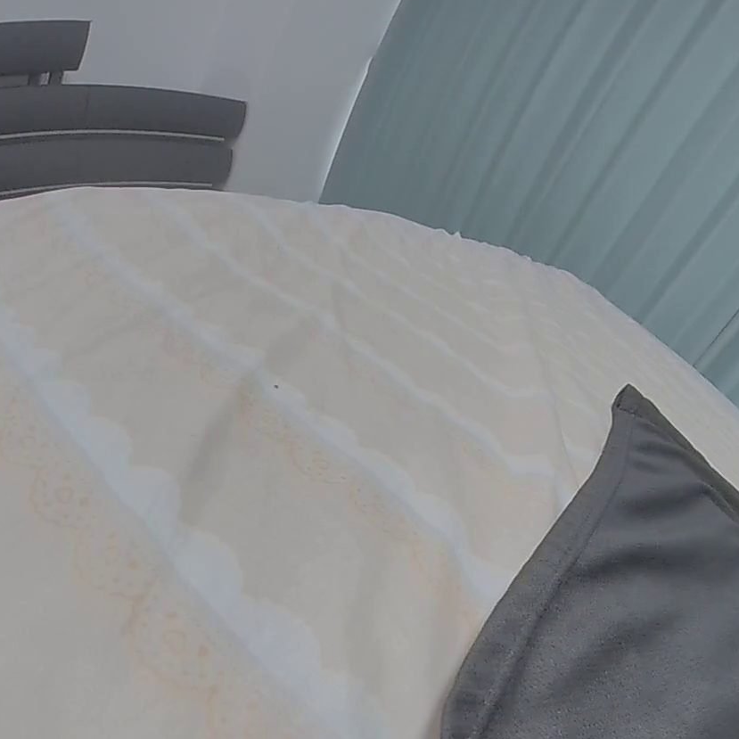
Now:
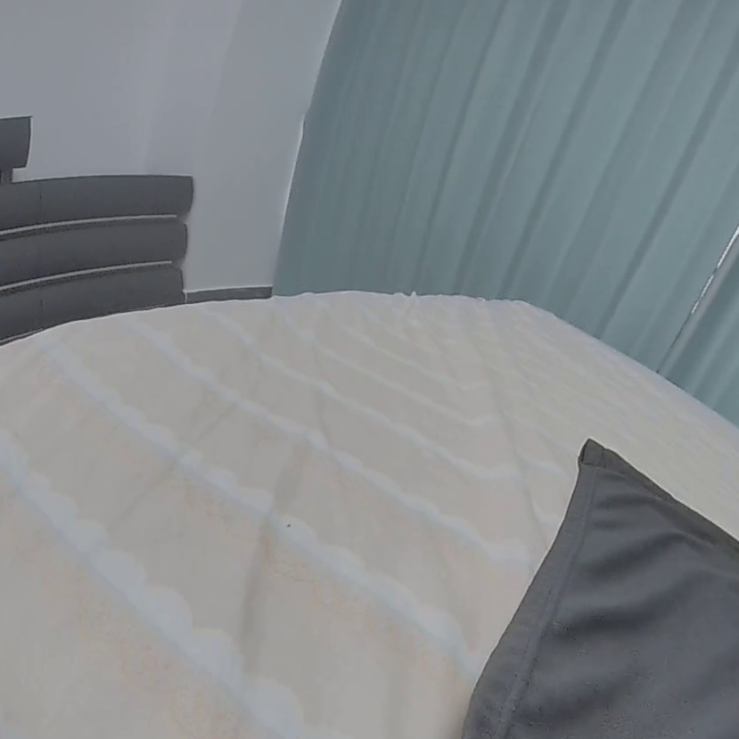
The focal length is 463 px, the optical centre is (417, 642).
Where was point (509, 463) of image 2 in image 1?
[539, 389]
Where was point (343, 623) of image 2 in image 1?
[320, 490]
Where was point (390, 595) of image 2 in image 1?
[385, 473]
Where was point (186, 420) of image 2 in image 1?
[186, 280]
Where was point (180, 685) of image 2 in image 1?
[94, 524]
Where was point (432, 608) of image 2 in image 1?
[434, 498]
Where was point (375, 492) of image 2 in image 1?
[385, 378]
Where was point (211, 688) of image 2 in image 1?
[132, 532]
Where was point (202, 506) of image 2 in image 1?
[180, 353]
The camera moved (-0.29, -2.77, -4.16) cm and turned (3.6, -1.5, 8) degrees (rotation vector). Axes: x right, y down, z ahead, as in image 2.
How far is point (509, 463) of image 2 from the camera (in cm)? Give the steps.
Same point in image 1: (539, 389)
Lens distortion: too large to triangulate
Depth ≈ 33.1 cm
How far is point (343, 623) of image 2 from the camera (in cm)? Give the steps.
Same point in image 1: (320, 490)
Lens distortion: small
Corrected for the turn = (320, 490) rotated by (-3.6, 1.5, -8) degrees = (316, 536)
Parallax in y = 536 − 623 = -87 px
Pixels from centre = 536 − 642 = -106 px
Depth = (focal length × move down − pixels from centre × move ahead) / parallax = (463 × (-2.77) − (-106) × (-4.16)) / (-87) = (-1282.51 − 440.96) / (-87) = -1723.47 / (-87) = 19.8 cm
